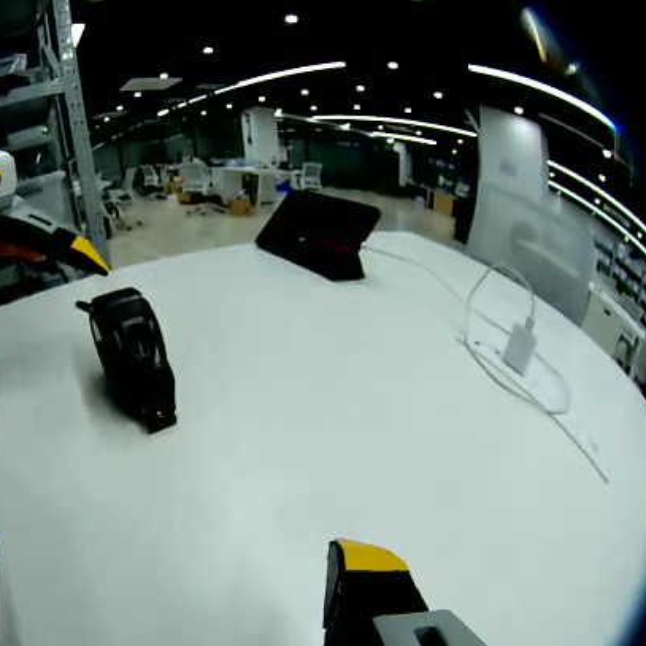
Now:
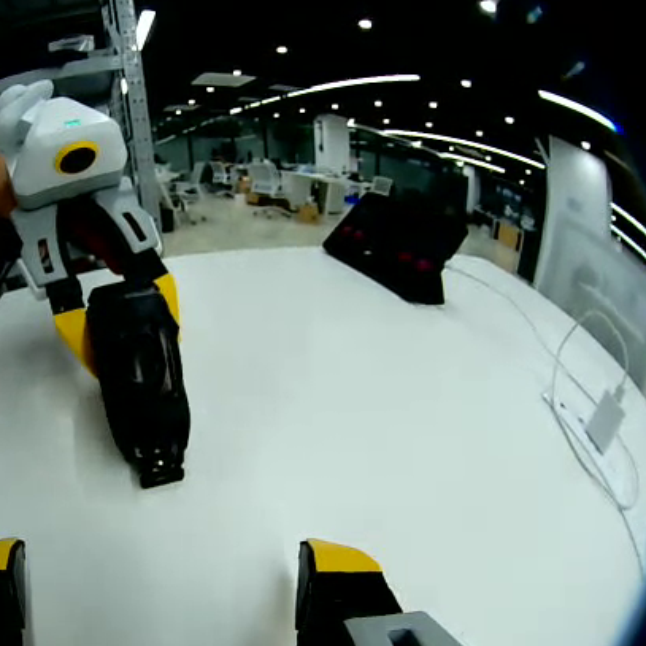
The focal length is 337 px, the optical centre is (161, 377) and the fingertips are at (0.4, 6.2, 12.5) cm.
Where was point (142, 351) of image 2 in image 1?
[139, 335]
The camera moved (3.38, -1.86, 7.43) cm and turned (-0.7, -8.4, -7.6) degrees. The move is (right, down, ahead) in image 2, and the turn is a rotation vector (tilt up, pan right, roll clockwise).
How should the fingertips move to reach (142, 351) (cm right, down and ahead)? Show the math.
In image 1: (139, 335)
Lens distortion: small
With the camera's turn undone = (139, 335) rotated by (0.7, 8.4, 7.6) degrees = (194, 331)
Disparity in x = 194 - 142 = 52 px
Pixels from centre = 194 - 161 = 33 px
Depth = (focal length × move right - pixels from centre × move ahead) / disparity = (337 × 3.38 - 33 × 7.43) / 52 = (1139.06 - 245.19) / 52 = 893.87 / 52 = 17.2 cm
Right of the camera = (x - centre x) × depth / focal length = (142 - 161) × 17.2 / 337 = -1.0 cm
Down from the camera = (y - centre y) × depth / focal length = (351 - 377) × 17.2 / 337 = -1.3 cm
Offset = (right, down, depth) - fingertips = (-1.0, -1.3, 17.2) - (0.4, 6.2, 12.5) = (-1.4, -7.5, 4.7) cm
Between the fingers? no
